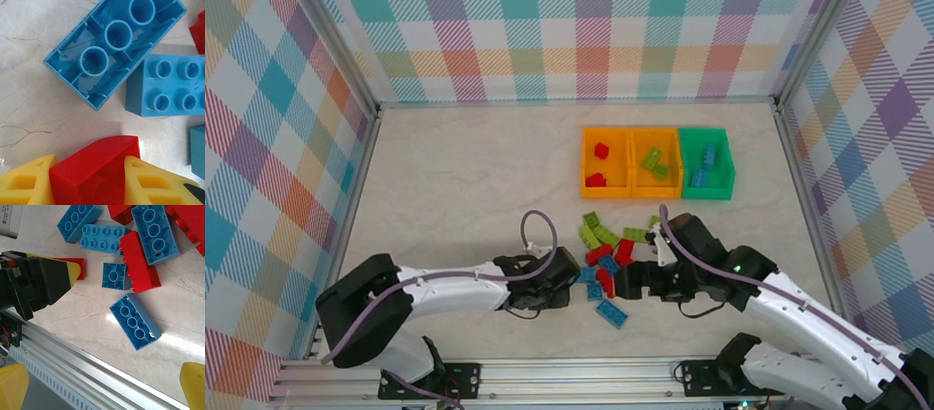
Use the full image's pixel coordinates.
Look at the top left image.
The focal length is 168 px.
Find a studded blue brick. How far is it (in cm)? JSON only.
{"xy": [183, 92], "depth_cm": 8.7}
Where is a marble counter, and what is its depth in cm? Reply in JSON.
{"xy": [4, 85], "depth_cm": 8.6}
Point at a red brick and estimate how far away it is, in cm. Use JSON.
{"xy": [100, 154], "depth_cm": 8.3}
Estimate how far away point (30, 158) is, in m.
0.09
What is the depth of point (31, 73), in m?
0.09
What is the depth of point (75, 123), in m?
0.10
